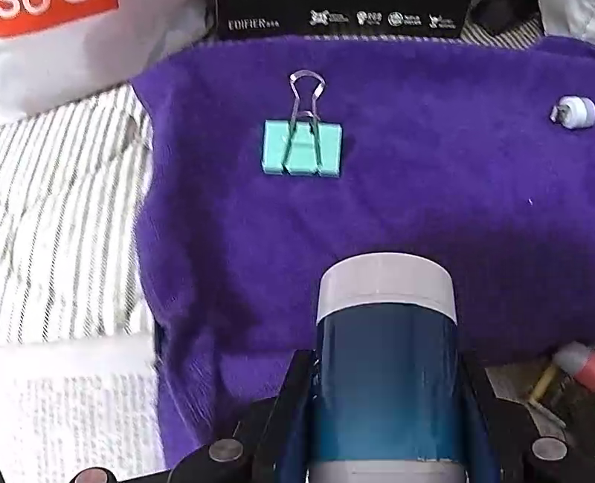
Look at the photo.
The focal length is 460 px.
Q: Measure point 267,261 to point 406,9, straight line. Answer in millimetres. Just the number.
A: 249
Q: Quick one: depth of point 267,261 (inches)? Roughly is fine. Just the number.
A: 8
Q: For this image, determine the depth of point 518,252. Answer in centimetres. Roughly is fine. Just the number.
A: 22
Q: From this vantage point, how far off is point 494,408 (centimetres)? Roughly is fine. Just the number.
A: 8
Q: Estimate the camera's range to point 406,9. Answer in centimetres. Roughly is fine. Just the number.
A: 33
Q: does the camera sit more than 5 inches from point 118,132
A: yes
